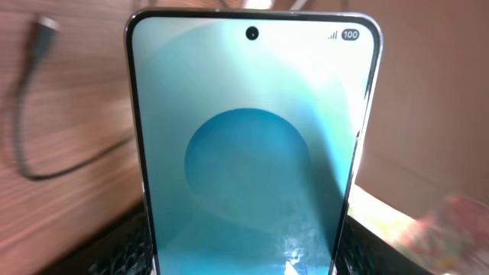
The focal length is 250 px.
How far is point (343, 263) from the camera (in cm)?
8.5
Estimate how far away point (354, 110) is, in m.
0.074
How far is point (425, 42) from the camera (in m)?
0.652
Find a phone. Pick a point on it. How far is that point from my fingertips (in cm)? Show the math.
Where the fingertips would meet: pixel (242, 225), depth: about 9.5 cm
Phone: pixel (254, 79), depth: about 7.2 cm
Forward = object depth - fingertip depth = 7.2 - 9.5 = -2.3 cm
Right of the fingertips: about 0.4 cm
Down from the fingertips: about -5.1 cm
Straight-line distance = sqrt(forward^2 + right^2 + down^2) = sqrt((-2.3)^2 + 0.4^2 + (-5.1)^2) = 5.6 cm
